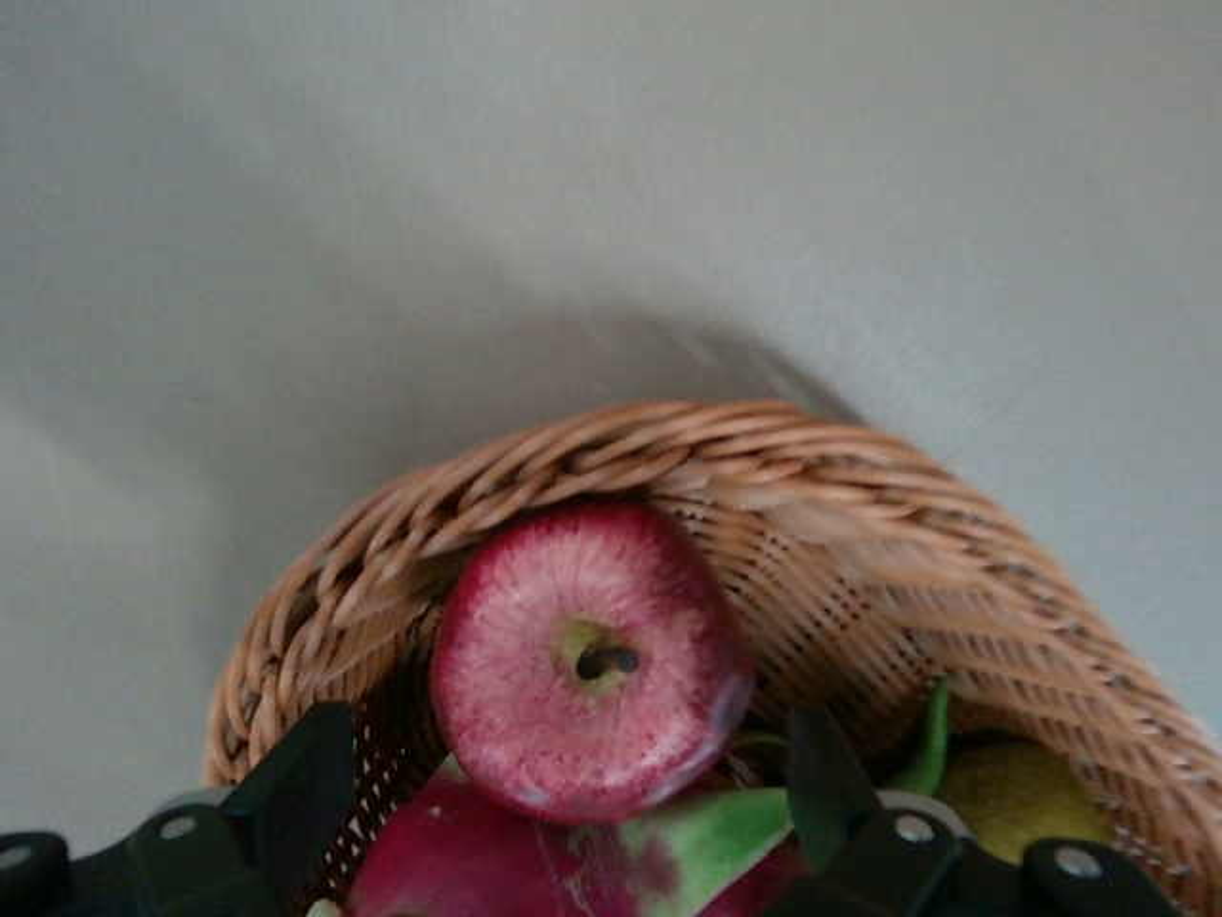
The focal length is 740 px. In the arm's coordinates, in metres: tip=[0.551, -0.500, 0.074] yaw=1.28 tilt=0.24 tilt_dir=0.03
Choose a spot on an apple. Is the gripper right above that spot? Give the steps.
Apple: pixel (589, 660)
Where the gripper would land: (570, 746)
Gap right in the image ~ 0.005 m
Gap up in the image ~ 0.025 m
Image right, in the arm's axes = (cos(yaw), sin(yaw)) = (cos(1.28), sin(1.28)) = (0.287, 0.958)
Image up, in the arm's axes = (-sin(yaw), cos(yaw)) = (-0.958, 0.287)
Move = gap right * image right + gap up * image up = 0.005 * (0.287, 0.958) + 0.025 * (-0.958, 0.287) = (-0.023, 0.012) m
Goal = tip + move = (0.551, -0.500) + (-0.023, 0.012) = (0.528, -0.488) m
Distance to move = sqrt((-0.023)**2 + 0.012**2) = 0.026 m
Lined up (within 0.02 m)? 0.026 >= 0.02, so no
